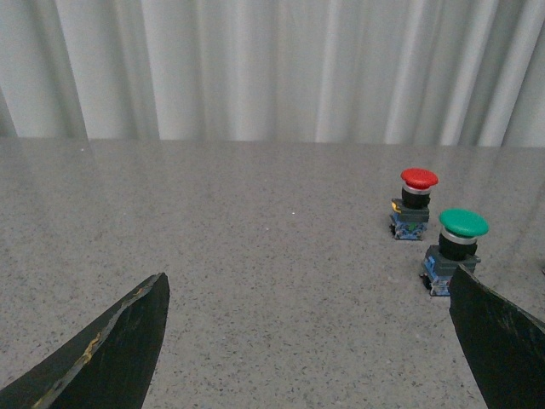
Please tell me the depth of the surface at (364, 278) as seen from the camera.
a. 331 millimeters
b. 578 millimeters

a

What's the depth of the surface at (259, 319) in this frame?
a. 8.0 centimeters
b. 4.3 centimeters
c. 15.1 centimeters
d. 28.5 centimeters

d

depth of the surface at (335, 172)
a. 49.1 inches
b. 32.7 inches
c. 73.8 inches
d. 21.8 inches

d

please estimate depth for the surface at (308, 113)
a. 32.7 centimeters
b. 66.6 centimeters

b

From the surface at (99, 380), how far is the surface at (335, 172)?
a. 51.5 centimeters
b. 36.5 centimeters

a

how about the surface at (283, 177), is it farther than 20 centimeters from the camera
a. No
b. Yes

b

